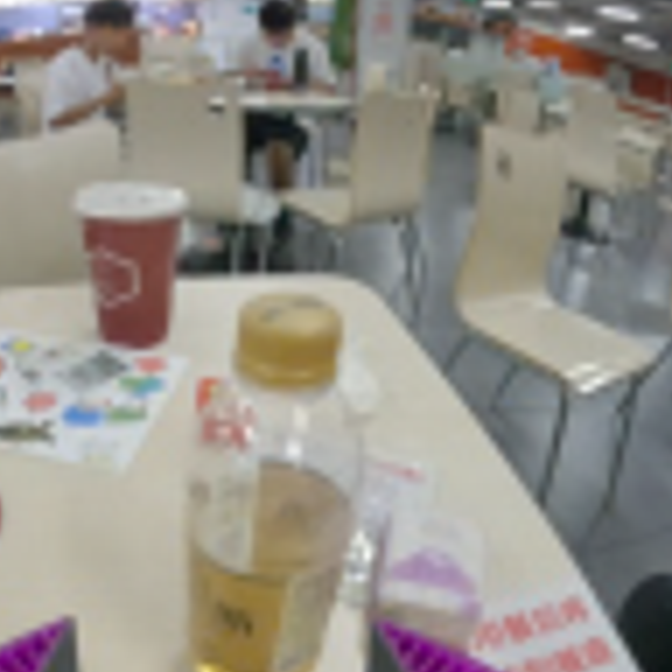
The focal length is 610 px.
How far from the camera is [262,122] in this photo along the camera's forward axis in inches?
108.13

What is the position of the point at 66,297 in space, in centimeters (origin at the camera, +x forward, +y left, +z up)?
(56.9, 26.6, 4.3)

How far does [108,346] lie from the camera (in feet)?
1.616

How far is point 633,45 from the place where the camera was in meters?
6.819

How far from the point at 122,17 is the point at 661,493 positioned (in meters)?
2.613

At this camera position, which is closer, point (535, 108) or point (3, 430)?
point (3, 430)

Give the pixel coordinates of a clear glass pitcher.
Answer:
(269, 549)

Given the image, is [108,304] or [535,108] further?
[535,108]

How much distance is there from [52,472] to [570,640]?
326 millimetres

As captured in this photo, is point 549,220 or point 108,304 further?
point 549,220

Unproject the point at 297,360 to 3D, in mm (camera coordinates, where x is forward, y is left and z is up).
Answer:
(168, 10, -7)

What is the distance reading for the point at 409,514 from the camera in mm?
326

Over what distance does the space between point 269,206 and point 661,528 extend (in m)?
1.570

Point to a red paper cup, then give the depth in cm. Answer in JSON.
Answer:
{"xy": [129, 269], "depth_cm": 45.5}

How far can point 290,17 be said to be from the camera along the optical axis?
2583 millimetres

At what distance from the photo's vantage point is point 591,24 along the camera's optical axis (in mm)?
7000

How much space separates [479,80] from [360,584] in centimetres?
717.4

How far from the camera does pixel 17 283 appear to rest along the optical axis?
31.50 inches

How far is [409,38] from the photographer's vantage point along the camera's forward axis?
657.0 centimetres
